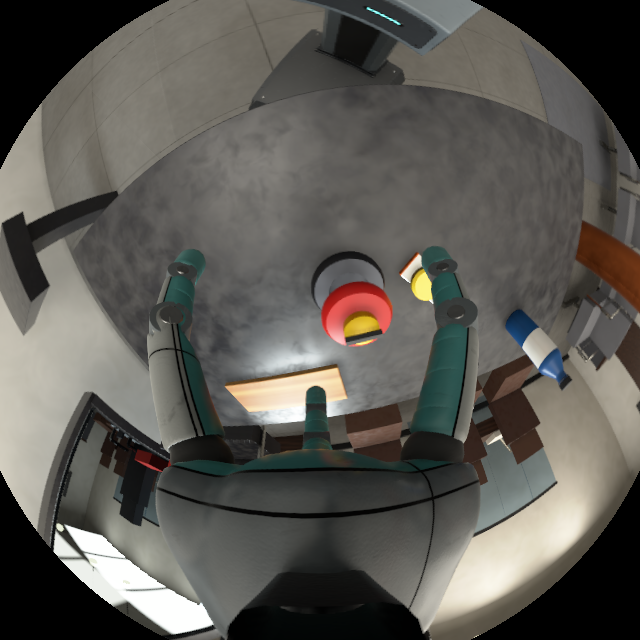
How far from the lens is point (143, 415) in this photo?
1.47 m

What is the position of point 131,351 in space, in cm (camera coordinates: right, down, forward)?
(-191.2, 31.9, 154.7)

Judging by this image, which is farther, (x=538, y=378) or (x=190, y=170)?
(x=538, y=378)

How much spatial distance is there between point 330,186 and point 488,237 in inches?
10.72

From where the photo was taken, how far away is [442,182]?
0.709 feet

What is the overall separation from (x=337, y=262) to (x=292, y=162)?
5.62 inches

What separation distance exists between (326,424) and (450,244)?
30.4 centimetres

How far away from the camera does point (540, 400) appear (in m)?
1.99

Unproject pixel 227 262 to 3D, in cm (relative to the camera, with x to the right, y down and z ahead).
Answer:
(-13.3, -8.3, 28.0)

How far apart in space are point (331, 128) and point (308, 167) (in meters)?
0.06

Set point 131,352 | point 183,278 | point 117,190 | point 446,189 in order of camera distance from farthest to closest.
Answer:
point 131,352 → point 117,190 → point 446,189 → point 183,278

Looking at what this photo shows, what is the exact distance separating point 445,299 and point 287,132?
0.836 ft

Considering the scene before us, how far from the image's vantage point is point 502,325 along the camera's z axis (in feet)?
1.24

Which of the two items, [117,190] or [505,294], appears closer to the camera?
[505,294]

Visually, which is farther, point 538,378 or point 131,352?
point 538,378

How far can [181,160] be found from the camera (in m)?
0.18

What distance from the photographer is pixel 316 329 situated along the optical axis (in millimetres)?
359

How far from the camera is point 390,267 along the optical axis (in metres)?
0.30

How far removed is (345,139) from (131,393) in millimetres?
2417

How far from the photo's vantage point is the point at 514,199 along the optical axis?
212 millimetres

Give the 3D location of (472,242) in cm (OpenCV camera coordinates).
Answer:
(24.7, -12.5, 26.7)

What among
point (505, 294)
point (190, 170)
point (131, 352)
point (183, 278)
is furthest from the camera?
point (131, 352)

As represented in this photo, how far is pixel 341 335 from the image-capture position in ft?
0.82
